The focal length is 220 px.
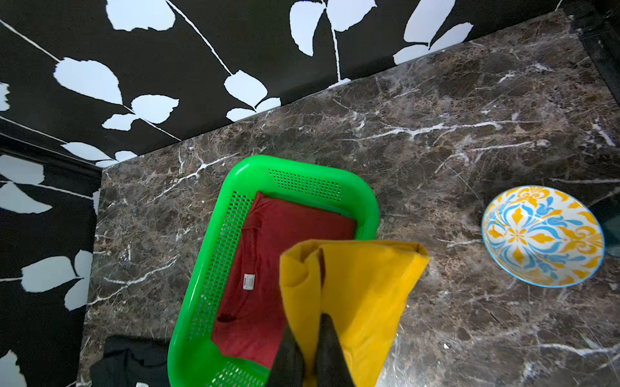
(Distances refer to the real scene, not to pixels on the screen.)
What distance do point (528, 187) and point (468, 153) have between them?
10.0 centimetres

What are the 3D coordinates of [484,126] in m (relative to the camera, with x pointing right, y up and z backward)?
(0.305, 0.114, -0.372)

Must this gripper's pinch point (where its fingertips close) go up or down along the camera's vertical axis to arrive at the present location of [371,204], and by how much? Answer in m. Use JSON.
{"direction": "up", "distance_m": 0.042}

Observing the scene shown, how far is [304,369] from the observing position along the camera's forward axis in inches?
2.78

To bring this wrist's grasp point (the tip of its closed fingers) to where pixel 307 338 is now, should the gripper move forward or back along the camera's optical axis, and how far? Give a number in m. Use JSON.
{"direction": "back", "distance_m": 0.020}

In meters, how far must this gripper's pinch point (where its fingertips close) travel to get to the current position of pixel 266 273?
0.325

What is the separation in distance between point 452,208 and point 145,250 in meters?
0.663

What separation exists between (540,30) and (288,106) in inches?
18.59

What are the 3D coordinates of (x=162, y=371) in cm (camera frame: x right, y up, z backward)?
(-28.6, -32.2, -43.0)

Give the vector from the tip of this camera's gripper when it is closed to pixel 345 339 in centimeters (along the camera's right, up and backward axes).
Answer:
(2.0, -2.0, -2.1)

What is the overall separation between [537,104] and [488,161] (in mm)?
118

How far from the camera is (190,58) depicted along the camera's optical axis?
380mm

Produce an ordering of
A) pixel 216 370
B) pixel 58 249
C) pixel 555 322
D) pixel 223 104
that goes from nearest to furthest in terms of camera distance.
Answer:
pixel 555 322 → pixel 216 370 → pixel 223 104 → pixel 58 249

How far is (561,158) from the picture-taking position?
0.332m

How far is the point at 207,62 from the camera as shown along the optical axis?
391 mm

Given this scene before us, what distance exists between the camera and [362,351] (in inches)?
4.86

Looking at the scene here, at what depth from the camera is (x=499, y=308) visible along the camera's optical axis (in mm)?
315

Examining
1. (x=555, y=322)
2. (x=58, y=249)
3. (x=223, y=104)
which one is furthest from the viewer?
(x=58, y=249)

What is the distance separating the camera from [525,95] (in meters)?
0.364

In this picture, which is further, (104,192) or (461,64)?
(104,192)

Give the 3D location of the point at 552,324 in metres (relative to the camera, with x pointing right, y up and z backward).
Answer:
(0.336, -0.161, -0.295)

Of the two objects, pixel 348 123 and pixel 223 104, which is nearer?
pixel 348 123

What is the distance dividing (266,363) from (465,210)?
0.411 metres

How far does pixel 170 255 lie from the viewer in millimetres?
503

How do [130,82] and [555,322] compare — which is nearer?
[555,322]

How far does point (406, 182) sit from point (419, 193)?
0.087 feet

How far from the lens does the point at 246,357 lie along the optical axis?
0.382 meters
